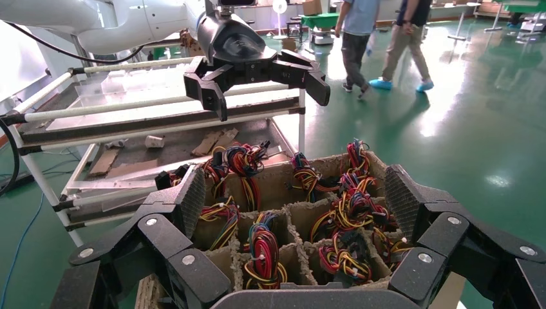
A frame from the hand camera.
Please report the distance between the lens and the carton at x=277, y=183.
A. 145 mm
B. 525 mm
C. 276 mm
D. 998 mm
B

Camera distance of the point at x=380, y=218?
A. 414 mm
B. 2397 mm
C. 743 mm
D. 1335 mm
A

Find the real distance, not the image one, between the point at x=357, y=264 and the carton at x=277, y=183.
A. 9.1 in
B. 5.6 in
A

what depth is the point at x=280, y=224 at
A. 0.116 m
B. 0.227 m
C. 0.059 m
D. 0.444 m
D

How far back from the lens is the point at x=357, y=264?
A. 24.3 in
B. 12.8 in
B

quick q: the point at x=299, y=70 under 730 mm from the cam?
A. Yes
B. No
A

